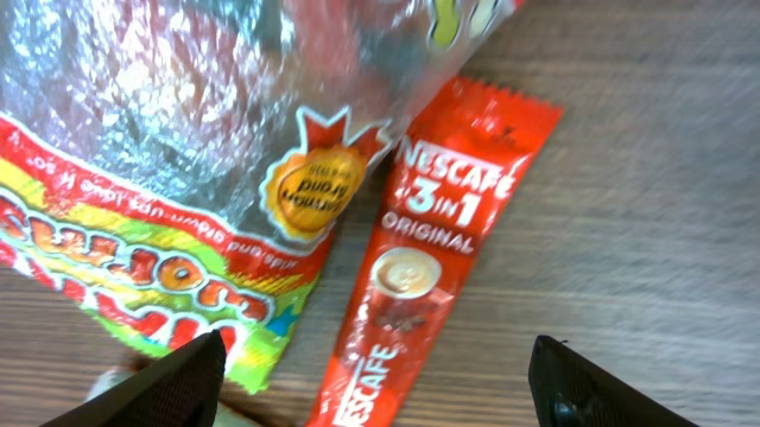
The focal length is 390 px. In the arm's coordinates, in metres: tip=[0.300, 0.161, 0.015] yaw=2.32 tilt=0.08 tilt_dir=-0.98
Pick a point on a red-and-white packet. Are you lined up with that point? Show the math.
Red-and-white packet: at (481, 129)
Spot straight below the gripper: (382, 298)
Gap right in the image ≈ 0.023 m
Gap up in the image ≈ 0.051 m
Image right, in the arm's axes = (cos(yaw), sin(yaw)) = (cos(2.32), sin(2.32)) = (-0.681, 0.732)
Image up, in the arm's axes = (-sin(yaw), cos(yaw)) = (-0.732, -0.681)
Move = gap right × image right + gap up × image up = 0.023 × (-0.681, 0.732) + 0.051 × (-0.732, -0.681) = (-0.053, -0.018) m
New position = tip + move = (0.300, 0.161) + (-0.053, -0.018) = (0.247, 0.143) m
Distance to move = √((-0.053)² + (-0.018)²) = 0.056 m
Lined up (within 0.02 m)? 0.056 ≥ 0.02, so no
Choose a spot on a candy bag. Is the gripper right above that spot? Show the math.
Candy bag: at (149, 193)
Spot straight below the gripper: (382, 298)
Gap right in the image ≈ -0.047 m
Gap up in the image ≈ 0.042 m
Image right, in the arm's axes = (cos(yaw), sin(yaw)) = (cos(2.32), sin(2.32)) = (-0.681, 0.732)
Image up, in the arm's axes = (-sin(yaw), cos(yaw)) = (-0.732, -0.681)
Move = gap right × image right + gap up × image up = -0.047 × (-0.681, 0.732) + 0.042 × (-0.732, -0.681) = (0.001, -0.063) m
New position = tip + move = (0.300, 0.161) + (0.001, -0.063) = (0.301, 0.098) m
Distance to move = √(0.001² + (-0.063)²) = 0.063 m
Lined up (within 0.02 m)? 0.063 ≥ 0.02, so no
